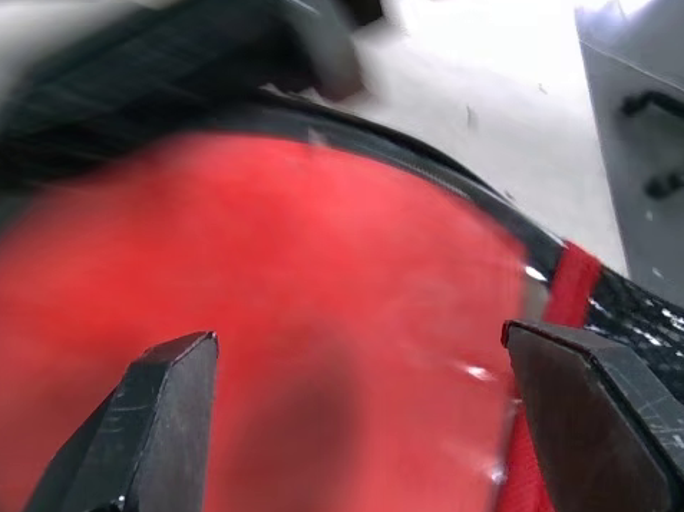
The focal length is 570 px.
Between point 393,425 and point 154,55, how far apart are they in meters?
0.105

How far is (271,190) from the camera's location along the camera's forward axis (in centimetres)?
17.8

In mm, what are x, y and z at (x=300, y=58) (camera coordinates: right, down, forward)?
(-8, -40, 116)

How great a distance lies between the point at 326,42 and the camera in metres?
0.114

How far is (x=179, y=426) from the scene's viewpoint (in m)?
0.076

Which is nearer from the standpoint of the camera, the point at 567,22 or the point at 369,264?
the point at 369,264

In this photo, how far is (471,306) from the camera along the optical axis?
0.178 meters

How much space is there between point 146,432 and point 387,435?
9.1 centimetres

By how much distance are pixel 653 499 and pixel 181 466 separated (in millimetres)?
57

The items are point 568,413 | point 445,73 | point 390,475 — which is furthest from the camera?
point 445,73

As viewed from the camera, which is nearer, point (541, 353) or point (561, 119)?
point (541, 353)

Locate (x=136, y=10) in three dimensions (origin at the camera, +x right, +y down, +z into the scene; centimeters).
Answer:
(-4.2, -5.0, 11.5)

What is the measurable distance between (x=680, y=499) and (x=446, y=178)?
0.150 m

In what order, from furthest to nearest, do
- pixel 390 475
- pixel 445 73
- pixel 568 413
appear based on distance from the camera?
pixel 445 73, pixel 390 475, pixel 568 413

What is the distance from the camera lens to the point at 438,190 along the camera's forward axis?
198 millimetres

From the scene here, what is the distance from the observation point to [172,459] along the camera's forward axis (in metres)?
0.071

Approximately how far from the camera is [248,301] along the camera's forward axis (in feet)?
0.509

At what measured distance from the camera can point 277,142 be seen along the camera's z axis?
18.9 cm

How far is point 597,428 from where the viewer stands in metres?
0.075

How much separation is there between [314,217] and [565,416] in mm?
109

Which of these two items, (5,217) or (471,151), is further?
(471,151)

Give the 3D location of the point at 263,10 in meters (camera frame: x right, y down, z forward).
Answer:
(-0.015, -0.047, 0.111)

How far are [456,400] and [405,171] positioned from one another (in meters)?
0.081
